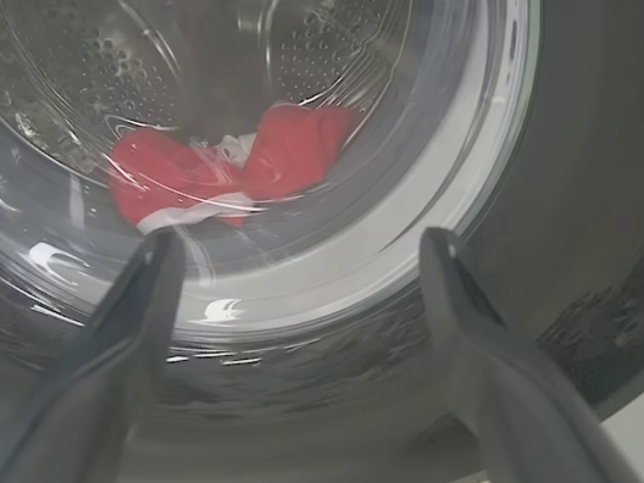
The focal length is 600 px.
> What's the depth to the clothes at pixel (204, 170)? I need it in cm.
Somewhere near 38.9 centimetres.
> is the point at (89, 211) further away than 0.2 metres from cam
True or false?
True.
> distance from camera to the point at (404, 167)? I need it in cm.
Roughly 35.3 centimetres.
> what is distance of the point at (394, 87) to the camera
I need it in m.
I'd estimate 0.342 metres.
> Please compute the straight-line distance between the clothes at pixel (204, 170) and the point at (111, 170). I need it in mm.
They're about 59 millimetres apart.
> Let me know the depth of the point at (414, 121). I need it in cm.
Maybe 34.3 centimetres.
